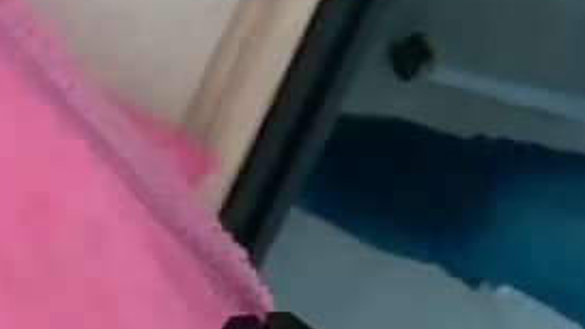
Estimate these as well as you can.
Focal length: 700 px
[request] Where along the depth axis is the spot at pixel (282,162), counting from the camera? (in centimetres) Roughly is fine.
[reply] The camera is 22 centimetres from the spot at pixel (282,162).
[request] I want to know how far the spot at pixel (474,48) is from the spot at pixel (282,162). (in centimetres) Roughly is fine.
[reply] The distance is about 97 centimetres.
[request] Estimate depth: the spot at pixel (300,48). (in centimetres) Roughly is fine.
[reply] Somewhere near 22 centimetres.
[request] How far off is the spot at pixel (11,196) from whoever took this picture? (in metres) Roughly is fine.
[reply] It's about 0.18 metres away.
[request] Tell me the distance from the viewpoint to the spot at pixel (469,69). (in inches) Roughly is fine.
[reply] The camera is 45 inches from the spot at pixel (469,69).
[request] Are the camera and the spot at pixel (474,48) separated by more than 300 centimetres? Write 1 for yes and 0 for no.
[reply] 0
